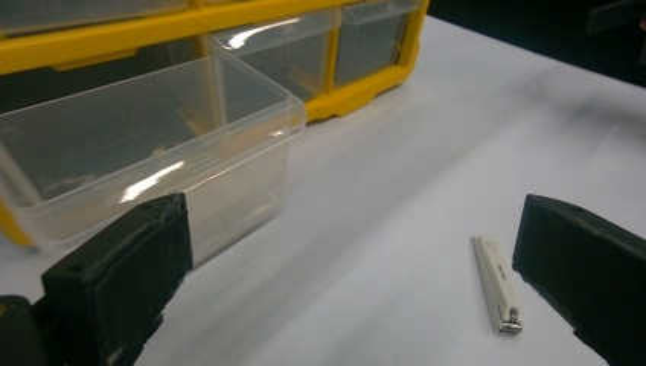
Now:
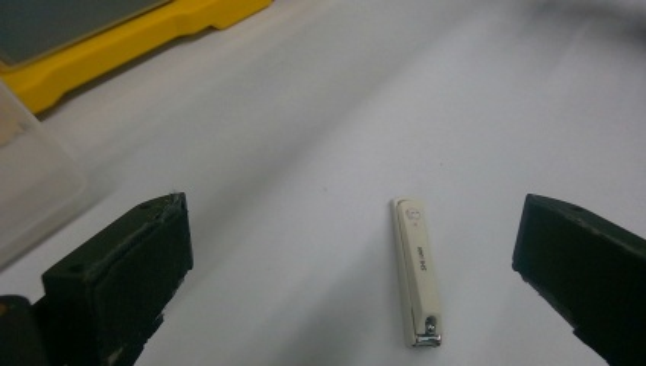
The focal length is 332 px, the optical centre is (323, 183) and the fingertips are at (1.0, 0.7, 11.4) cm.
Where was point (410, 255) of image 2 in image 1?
[492, 269]
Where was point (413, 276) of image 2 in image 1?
[496, 282]
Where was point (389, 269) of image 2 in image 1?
[475, 281]
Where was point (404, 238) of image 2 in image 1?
[486, 259]
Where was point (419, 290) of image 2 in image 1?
[503, 291]
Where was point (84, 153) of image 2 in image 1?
[260, 188]
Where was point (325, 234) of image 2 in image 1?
[426, 254]
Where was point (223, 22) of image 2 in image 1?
[342, 111]
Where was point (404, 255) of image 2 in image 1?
[487, 269]
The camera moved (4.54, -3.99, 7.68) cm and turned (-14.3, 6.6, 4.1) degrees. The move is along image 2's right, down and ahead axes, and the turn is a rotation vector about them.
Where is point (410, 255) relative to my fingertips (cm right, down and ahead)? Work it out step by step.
In image 1: (492, 269)
Lens distortion: small
With the camera's turn undone = (492, 269) rotated by (14.3, -6.6, -4.1) degrees = (445, 172)
Shift in y = 172 - 255 = -83 px
Pixels from centre = 172 - 183 = -11 px
Depth = (focal length * move down - pixels from centre * move ahead) / shift = (332 * (-3.99) - (-11) * 7.68) / (-83) = (-1324.68 - (-84.48)) / (-83) = -1240.2 / (-83) = 14.9 cm
Right of the camera = (x - centre x) * depth / focal length = (410 - 323) * 14.9 / 332 = 3.9 cm
Down from the camera = (y - centre y) * depth / focal length = (255 - 183) * 14.9 / 332 = 3.2 cm
Offset = (right, down, depth) - fingertips = (3.9, 3.2, 14.9) - (1.0, 0.7, 11.4) = (2.9, 2.5, 3.5) cm
Would closing now pinch that exact spot? no
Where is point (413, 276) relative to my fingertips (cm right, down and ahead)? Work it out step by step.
In image 1: (496, 282)
Lens distortion: small
With the camera's turn undone = (496, 282) rotated by (14.3, -6.6, -4.1) degrees = (448, 184)
Shift in y = 184 - 276 = -92 px
Pixels from centre = 184 - 183 = 1 px
Depth = (focal length * move down - pixels from centre * move ahead) / shift = (332 * (-3.99) - 1 * 7.68) / (-92) = (-1324.68 - 7.68) / (-92) = -1332.36 / (-92) = 14.5 cm
Right of the camera = (x - centre x) * depth / focal length = (413 - 323) * 14.5 / 332 = 3.9 cm
Down from the camera = (y - centre y) * depth / focal length = (276 - 183) * 14.5 / 332 = 4.1 cm
Offset = (right, down, depth) - fingertips = (3.9, 4.1, 14.5) - (1.0, 0.7, 11.4) = (2.9, 3.4, 3.1) cm
Would closing now pinch that exact spot? no
